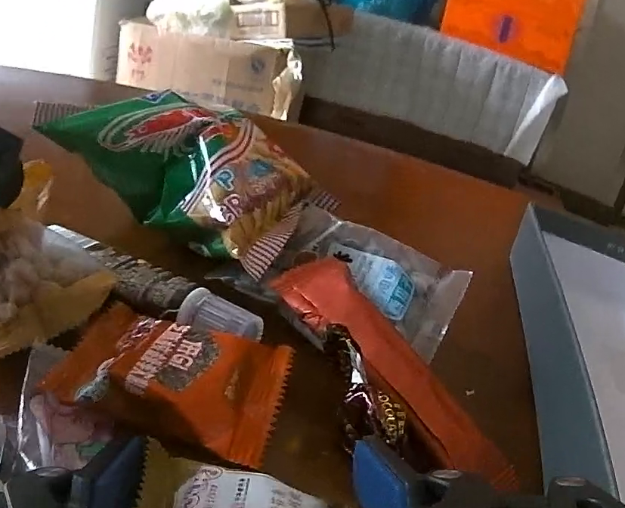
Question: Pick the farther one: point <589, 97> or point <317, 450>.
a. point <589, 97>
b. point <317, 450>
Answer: a

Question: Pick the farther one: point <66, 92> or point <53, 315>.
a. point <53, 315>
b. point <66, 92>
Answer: b

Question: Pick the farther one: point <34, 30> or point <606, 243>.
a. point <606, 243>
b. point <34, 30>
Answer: b

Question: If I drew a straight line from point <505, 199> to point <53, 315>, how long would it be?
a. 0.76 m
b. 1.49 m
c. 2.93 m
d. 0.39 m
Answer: d

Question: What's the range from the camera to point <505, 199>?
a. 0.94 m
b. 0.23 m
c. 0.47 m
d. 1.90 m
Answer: c

